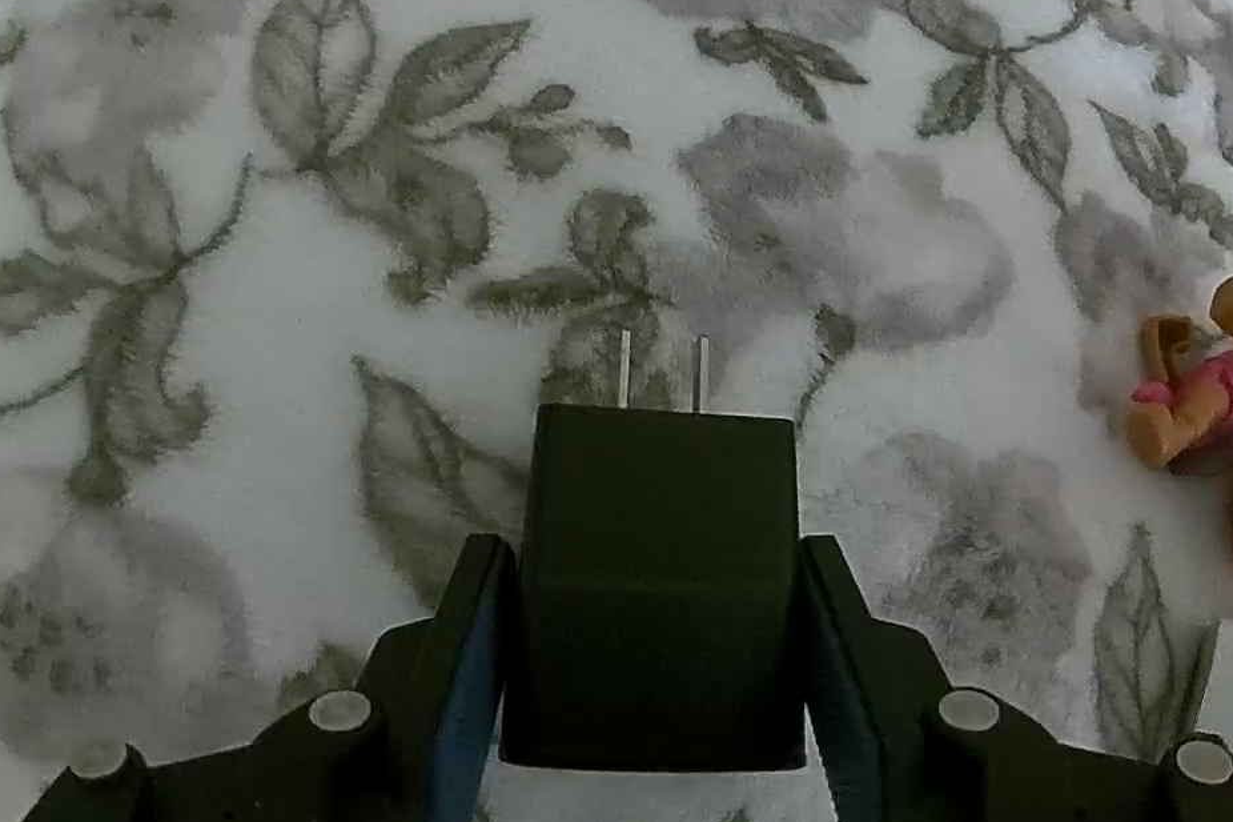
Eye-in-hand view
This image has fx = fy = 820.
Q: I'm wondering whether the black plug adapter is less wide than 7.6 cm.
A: Yes.
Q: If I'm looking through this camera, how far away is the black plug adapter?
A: Around 9.8 cm.
